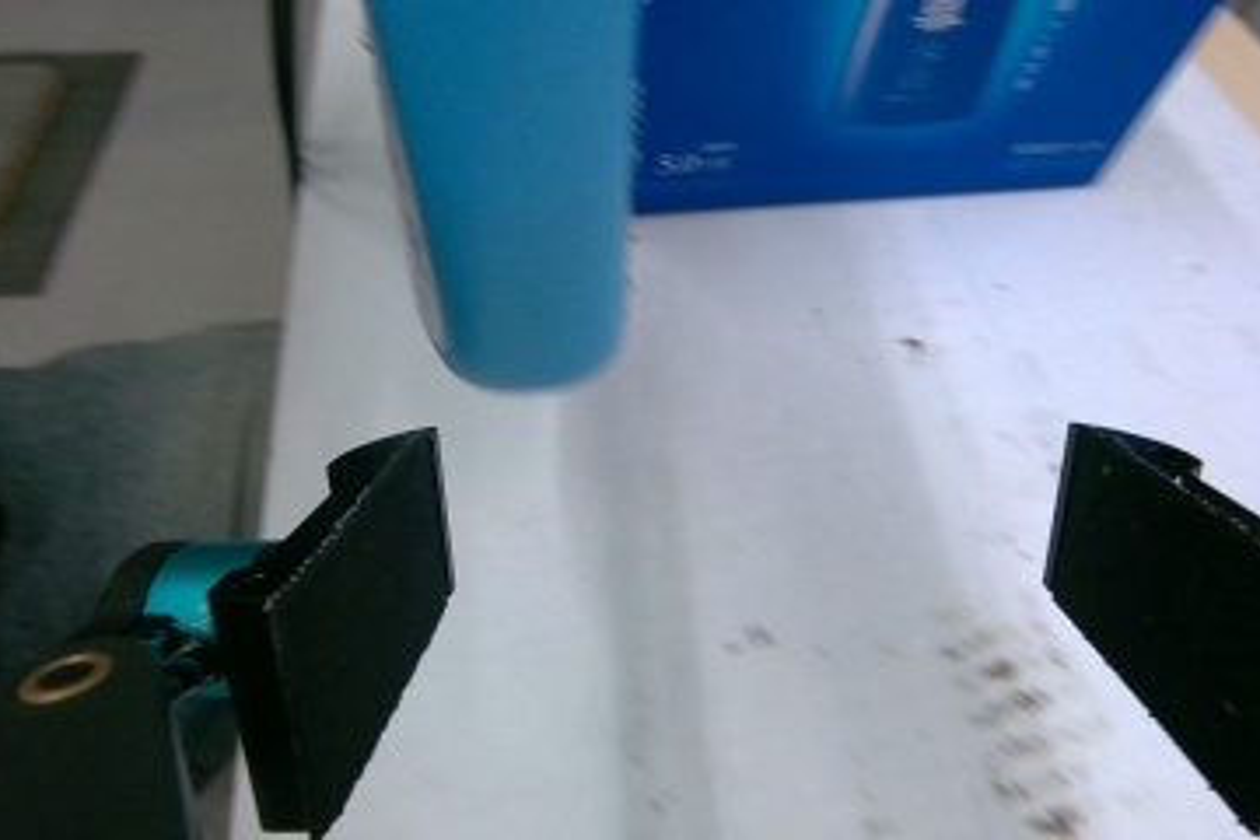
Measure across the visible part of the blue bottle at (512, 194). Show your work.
Physical span ≈ 3.9 cm
Opposite edges: (404, 194), (628, 194)
Span in pixels = 628 - 404 = 224 px
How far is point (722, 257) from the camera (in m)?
0.341
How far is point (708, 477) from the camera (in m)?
0.282
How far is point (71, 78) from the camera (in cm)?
162.0
